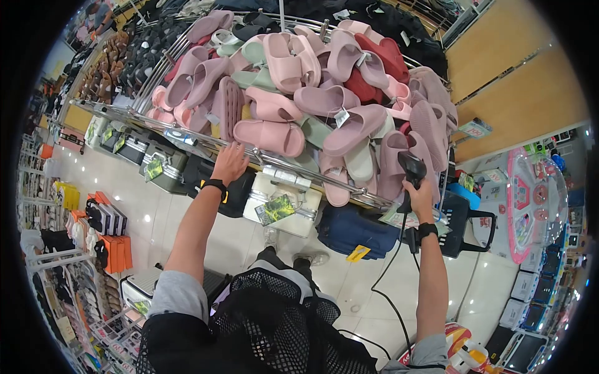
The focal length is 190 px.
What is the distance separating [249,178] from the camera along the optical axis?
0.898 m

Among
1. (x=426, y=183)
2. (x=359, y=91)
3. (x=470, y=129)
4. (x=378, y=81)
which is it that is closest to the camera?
(x=426, y=183)

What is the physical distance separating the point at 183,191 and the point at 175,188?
0.207ft

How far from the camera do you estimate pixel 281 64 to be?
527 mm

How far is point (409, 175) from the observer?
17.18 inches

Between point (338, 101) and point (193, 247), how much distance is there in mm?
573

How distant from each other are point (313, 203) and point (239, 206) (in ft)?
1.183

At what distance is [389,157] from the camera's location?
0.564 metres

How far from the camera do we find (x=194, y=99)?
51.3cm

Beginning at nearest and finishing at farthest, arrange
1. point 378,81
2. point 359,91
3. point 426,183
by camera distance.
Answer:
1. point 426,183
2. point 378,81
3. point 359,91

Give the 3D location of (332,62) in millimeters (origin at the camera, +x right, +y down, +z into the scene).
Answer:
(79, -415, 506)

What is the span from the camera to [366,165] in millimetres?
590

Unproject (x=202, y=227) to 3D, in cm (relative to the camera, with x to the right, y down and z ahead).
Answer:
(-18.3, 6.0, 29.5)

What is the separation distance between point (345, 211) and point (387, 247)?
0.954 feet

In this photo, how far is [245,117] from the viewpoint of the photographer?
2.175ft

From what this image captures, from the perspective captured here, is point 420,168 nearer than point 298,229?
Yes

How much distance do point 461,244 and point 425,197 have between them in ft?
2.782

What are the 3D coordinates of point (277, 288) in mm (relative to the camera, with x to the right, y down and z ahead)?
(-77, 251, 456)

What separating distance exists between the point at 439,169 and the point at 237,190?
2.853 feet

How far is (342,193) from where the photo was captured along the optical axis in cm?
68.2

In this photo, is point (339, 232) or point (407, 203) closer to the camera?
point (407, 203)

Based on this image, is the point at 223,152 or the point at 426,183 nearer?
the point at 426,183

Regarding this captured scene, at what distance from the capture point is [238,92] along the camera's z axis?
0.601 meters
